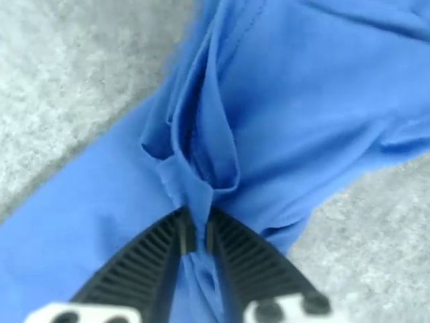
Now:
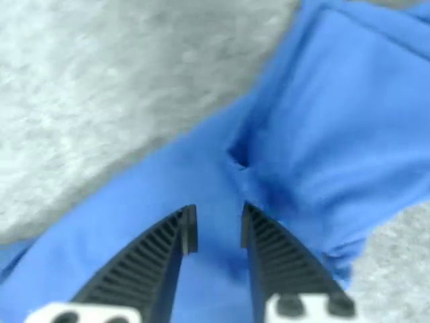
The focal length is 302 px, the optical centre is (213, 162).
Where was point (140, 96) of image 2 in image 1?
[53, 103]
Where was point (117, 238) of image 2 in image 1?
[52, 253]
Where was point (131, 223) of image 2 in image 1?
[63, 236]
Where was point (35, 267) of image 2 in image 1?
out of view
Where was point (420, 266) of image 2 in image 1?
[373, 245]
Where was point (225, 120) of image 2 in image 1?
[142, 119]
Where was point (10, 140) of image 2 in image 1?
out of view
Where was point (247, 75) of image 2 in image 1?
[162, 68]
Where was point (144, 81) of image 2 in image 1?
[54, 87]
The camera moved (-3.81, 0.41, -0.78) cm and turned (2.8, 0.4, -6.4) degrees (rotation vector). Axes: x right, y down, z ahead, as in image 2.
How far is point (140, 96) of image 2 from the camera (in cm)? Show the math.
Match in image 1: (53, 103)
Lens distortion: small
Without the rotation = (53, 103) rotated by (-2.8, -0.4, 6.4) degrees = (59, 101)
Parallax in x = 59 − 140 = -81 px
Pixels from centre = 59 − 213 = -154 px
Depth = (focal length × move right − pixels from centre × move ahead) / parallax = (302 × (-3.81) − (-154) × (-0.78)) / (-81) = (-1150.62 − 120.12) / (-81) = -1270.74 / (-81) = 15.7 cm
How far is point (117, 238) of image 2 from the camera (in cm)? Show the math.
Match in image 1: (52, 253)
Lens distortion: small
Without the rotation = (52, 253) rotated by (-2.8, -0.4, 6.4) degrees = (37, 251)
Parallax in x = 37 − 117 = -80 px
Pixels from centre = 37 − 213 = -176 px
Depth = (focal length × move right − pixels from centre × move ahead) / parallax = (302 × (-3.81) − (-176) × (-0.78)) / (-80) = (-1150.62 − 137.28) / (-80) = -1287.9 / (-80) = 16.1 cm
